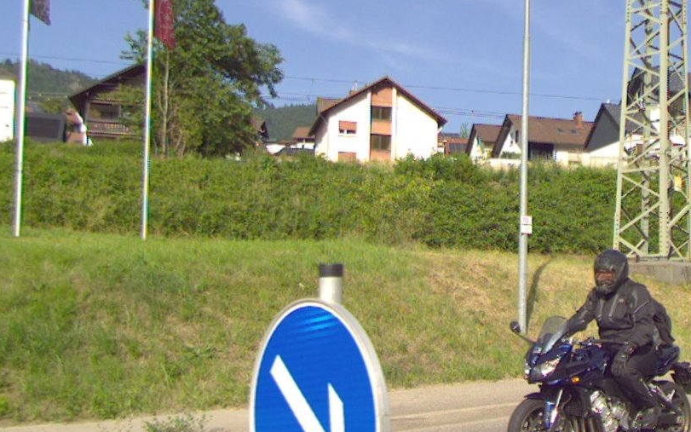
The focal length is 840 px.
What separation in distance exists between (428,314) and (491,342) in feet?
3.28

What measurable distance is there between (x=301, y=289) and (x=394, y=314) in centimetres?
134

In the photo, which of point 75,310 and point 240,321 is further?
point 240,321

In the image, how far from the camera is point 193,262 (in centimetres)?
1115

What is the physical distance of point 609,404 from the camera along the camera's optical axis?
658 centimetres

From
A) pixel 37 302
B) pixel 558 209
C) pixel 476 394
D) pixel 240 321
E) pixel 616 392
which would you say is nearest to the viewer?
pixel 616 392

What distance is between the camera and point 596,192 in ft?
131

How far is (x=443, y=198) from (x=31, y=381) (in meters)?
30.1

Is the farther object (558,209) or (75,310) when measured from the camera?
(558,209)

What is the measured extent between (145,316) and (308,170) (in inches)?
1143

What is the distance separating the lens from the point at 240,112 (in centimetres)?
4114

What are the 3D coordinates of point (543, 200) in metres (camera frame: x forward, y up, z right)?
(38.22, 0.70, 9.21)

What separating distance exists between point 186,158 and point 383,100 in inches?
1738

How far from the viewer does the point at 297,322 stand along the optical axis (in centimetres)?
1064

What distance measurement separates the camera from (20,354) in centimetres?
849

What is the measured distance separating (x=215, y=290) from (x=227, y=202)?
78.5 feet

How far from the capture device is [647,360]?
6735 mm

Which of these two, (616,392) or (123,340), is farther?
(123,340)

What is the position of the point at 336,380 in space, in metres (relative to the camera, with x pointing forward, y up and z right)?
(9.26, -1.75, -0.09)

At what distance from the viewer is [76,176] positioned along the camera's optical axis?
3555cm

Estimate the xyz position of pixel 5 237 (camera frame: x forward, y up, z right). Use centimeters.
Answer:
(1083, -27, -407)

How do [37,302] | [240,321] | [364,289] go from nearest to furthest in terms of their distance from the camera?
[37,302] → [240,321] → [364,289]

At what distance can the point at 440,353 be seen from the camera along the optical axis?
10921 mm
